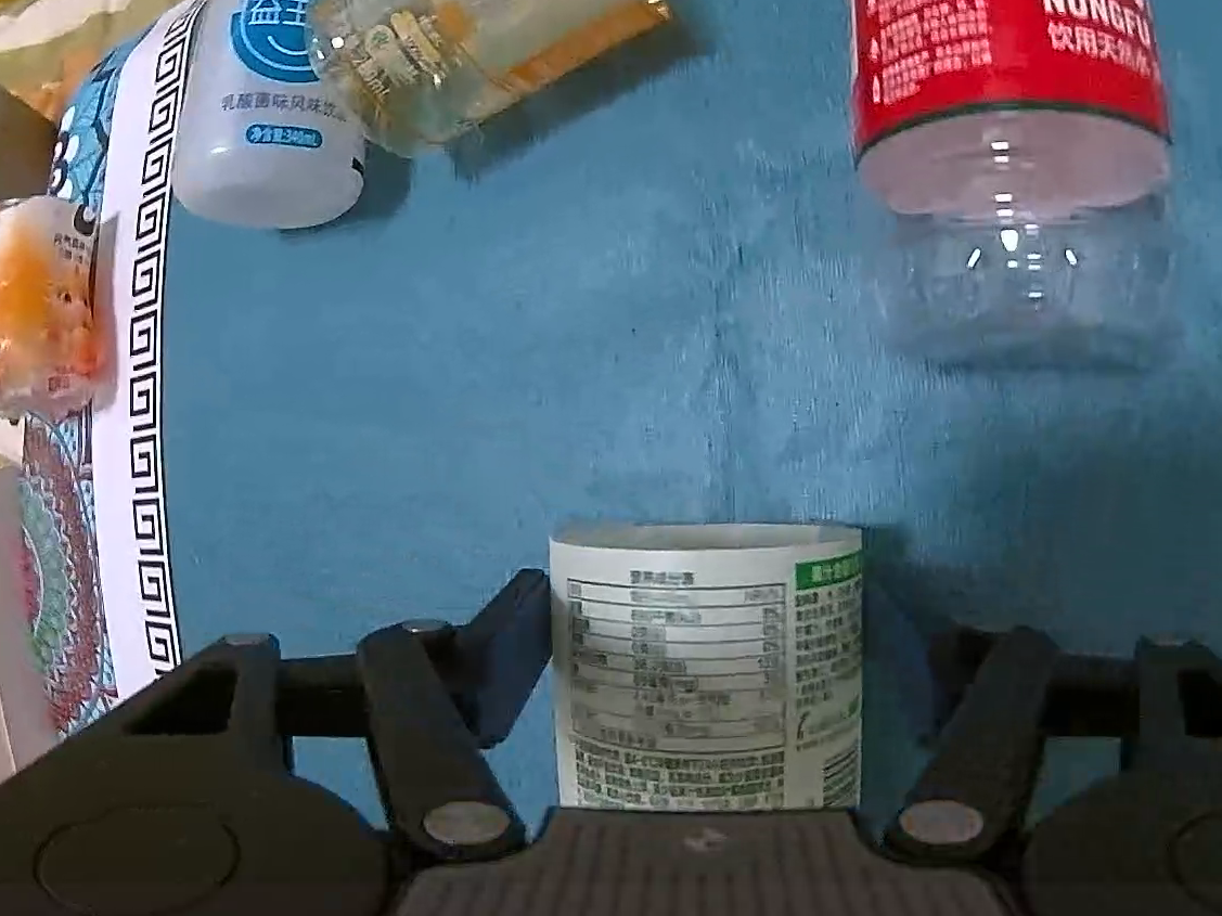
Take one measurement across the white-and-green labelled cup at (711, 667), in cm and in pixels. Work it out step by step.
Physical size ~ 5.1 cm
Edge pixels: (553, 667), (862, 667)
Size in the image = 862 - 553 = 309 px
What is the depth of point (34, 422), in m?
0.293
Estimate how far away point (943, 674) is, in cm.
9.6
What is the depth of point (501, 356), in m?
0.212
